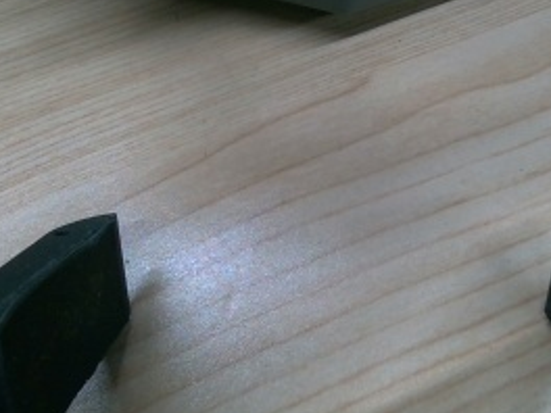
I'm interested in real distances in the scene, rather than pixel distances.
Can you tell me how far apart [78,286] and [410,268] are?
0.086 metres

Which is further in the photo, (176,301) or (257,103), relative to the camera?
(257,103)

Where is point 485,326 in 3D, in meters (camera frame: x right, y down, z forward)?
(0.056, 0.032, 0.119)

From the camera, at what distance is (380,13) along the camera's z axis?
0.165 meters

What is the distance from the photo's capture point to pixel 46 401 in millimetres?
72

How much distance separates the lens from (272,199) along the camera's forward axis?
0.136 metres

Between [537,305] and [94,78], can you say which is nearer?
[537,305]

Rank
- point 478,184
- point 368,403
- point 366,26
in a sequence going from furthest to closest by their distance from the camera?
point 366,26
point 478,184
point 368,403

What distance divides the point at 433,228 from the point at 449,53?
68mm

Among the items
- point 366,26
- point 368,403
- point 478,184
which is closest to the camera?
point 368,403

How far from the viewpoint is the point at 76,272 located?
7.9cm

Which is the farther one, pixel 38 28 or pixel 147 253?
pixel 38 28

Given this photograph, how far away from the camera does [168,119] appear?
0.486ft

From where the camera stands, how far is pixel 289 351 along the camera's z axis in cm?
11.8

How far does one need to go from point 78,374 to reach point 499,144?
13.2 cm

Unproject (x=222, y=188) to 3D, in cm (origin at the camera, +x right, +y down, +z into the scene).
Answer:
(-1.6, -0.5, 13.8)

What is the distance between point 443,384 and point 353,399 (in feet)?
0.077

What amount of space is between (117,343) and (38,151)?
0.068 meters

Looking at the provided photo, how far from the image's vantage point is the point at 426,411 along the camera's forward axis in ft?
0.365

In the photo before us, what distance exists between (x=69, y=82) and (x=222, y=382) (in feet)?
0.364

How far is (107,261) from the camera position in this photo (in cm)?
8.8

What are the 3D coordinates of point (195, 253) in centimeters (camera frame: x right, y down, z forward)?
(-2.3, 1.3, 12.9)

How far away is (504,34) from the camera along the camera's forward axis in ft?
0.524
